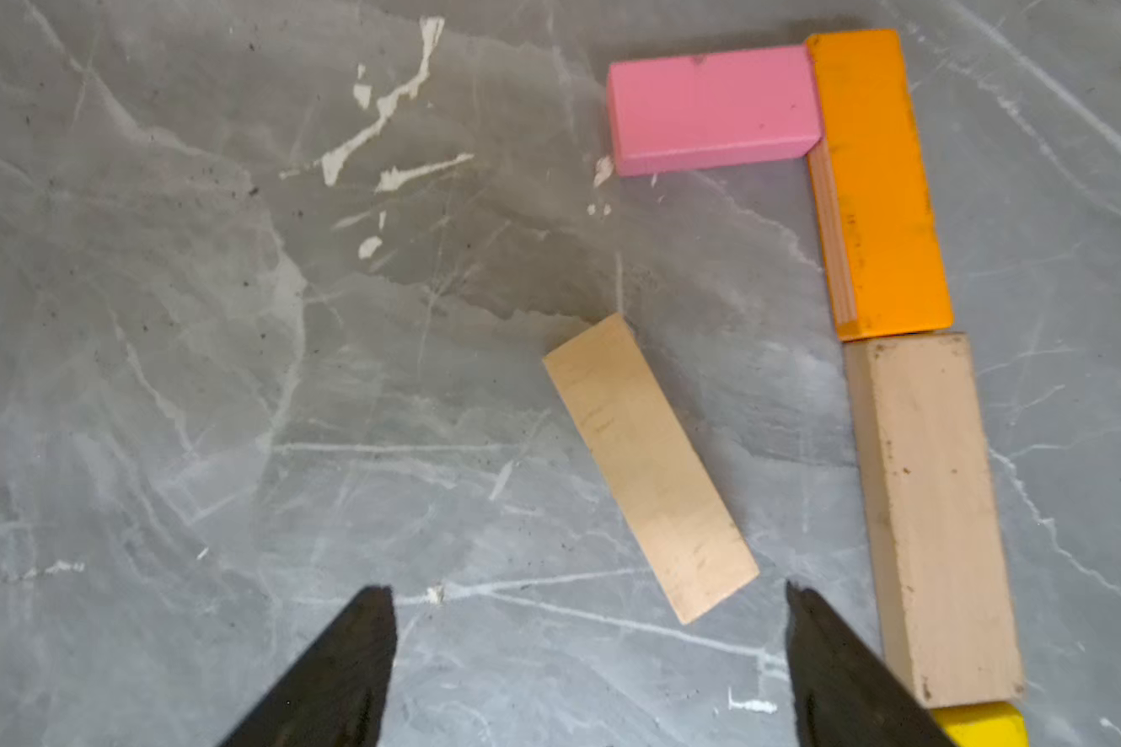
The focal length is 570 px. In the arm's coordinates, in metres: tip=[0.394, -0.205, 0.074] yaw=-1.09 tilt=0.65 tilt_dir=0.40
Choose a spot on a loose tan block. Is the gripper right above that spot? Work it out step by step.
Loose tan block: at (647, 463)
Spot straight below the gripper: (562, 532)
Offset right in the picture ~ 0.022 m
Offset up in the picture ~ 0.019 m
Picture right, in the arm's axes = (cos(yaw), sin(yaw)) = (cos(-1.09), sin(-1.09)) = (0.462, -0.887)
Picture up, in the arm's axes = (-sin(yaw), cos(yaw)) = (0.887, 0.462)
Move = offset right * picture right + offset up * picture up = 0.022 * (0.462, -0.887) + 0.019 * (0.887, 0.462) = (0.027, -0.011) m
Goal = tip + move = (0.394, -0.205) + (0.027, -0.011) = (0.421, -0.216) m
Distance to move = sqrt(0.027**2 + (-0.011)**2) = 0.029 m
Lined up (within 0.02 m)? 0.029 >= 0.02, so no
